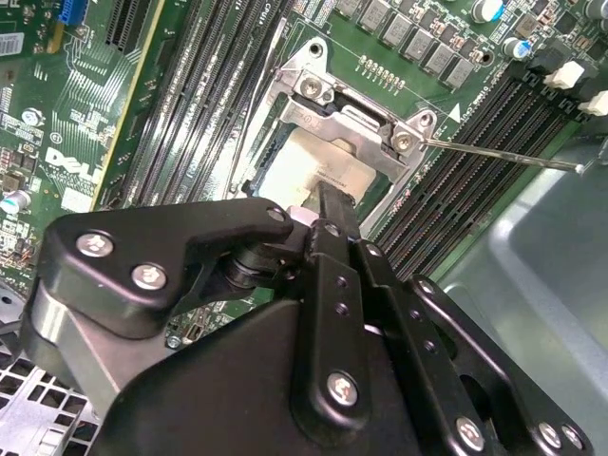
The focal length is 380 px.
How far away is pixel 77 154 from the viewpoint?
6.76 inches

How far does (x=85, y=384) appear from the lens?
66 millimetres

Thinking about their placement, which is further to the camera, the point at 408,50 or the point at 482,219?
the point at 482,219

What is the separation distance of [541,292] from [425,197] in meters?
0.064

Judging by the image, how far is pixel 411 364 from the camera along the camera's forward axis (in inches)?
3.10

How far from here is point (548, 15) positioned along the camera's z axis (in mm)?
145

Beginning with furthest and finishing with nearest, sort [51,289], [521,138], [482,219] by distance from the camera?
[482,219] → [521,138] → [51,289]

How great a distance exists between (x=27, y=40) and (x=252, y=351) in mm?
132

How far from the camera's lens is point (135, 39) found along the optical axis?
0.146 metres

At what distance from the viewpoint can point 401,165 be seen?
0.162m

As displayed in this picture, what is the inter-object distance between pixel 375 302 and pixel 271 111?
3.84 inches

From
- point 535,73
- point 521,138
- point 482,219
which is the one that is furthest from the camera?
point 482,219

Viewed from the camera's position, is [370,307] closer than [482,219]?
Yes

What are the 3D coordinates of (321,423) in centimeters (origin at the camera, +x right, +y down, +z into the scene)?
(0.3, 3.0, 5.7)

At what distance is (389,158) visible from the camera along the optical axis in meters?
0.160

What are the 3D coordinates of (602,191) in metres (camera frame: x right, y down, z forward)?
(0.123, -0.014, 0.152)

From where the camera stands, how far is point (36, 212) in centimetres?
18.6

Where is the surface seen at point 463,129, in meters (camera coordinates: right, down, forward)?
(0.072, -0.043, 0.168)

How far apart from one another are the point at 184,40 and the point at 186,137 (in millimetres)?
39

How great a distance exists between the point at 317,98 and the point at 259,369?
4.70 inches

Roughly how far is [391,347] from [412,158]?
10.8cm

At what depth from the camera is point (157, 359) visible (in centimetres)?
6.7
